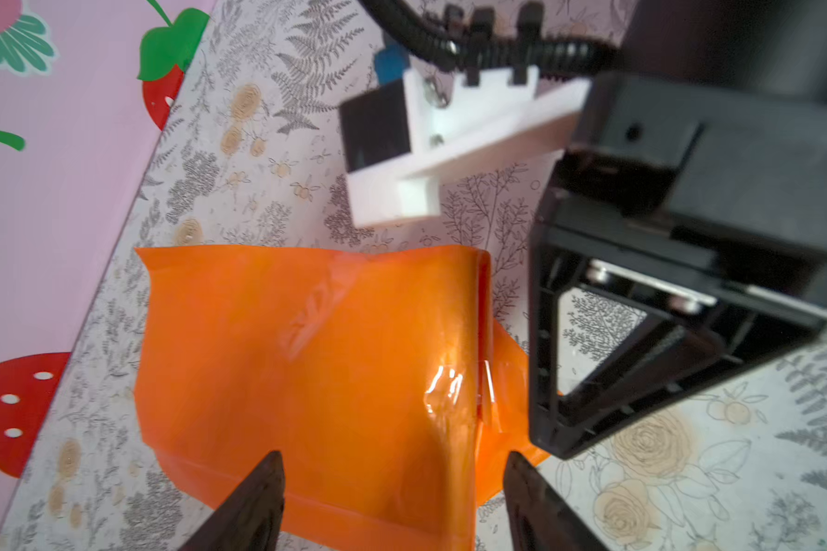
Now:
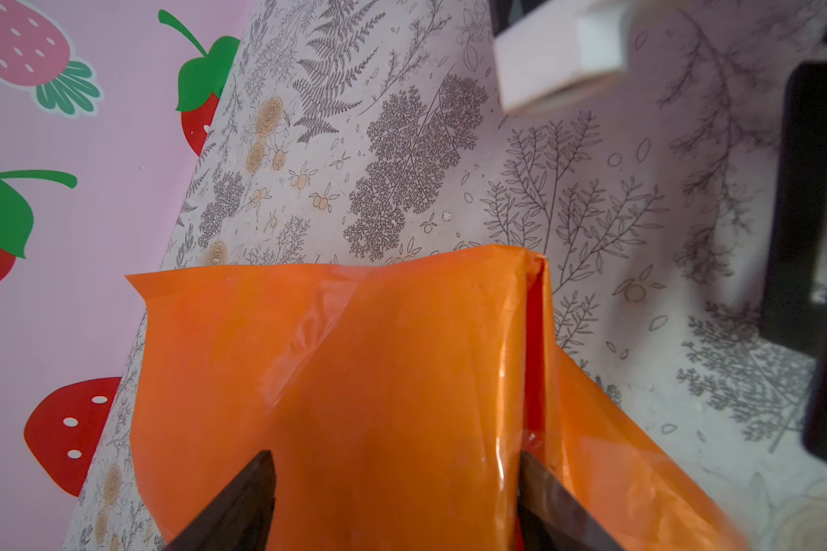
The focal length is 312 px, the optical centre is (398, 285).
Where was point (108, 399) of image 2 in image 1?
[54, 375]
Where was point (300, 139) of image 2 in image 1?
[280, 130]
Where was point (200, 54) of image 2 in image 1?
[165, 23]
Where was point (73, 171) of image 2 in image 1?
[20, 133]
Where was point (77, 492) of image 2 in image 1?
[19, 471]
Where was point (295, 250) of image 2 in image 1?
[276, 233]
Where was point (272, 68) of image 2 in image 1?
[248, 54]
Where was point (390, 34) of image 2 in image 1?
[369, 50]
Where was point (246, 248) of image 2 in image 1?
[224, 228]
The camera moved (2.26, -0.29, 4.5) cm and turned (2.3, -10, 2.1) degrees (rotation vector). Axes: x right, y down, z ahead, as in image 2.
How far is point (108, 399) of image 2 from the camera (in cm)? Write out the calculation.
Same point in image 1: (54, 375)
Lens distortion: small
With the camera's turn undone = (54, 375) rotated by (-2.3, 10, -2.1) degrees = (156, 384)
Parallax in x = 156 - 108 = 48 px
Pixels from centre = 156 - 398 = -242 px
Depth = (focal length · move right - pixels from centre · move ahead) / parallax = (312 · 2.26 - (-242) · 4.5) / 48 = (705.12 - (-1089)) / 48 = 1794.12 / 48 = 37.4 cm
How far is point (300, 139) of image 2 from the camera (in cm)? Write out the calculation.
Same point in image 1: (280, 130)
Lens distortion: small, but non-square pixels can throw off triangulation
Estimated depth ≈ 27.4 cm
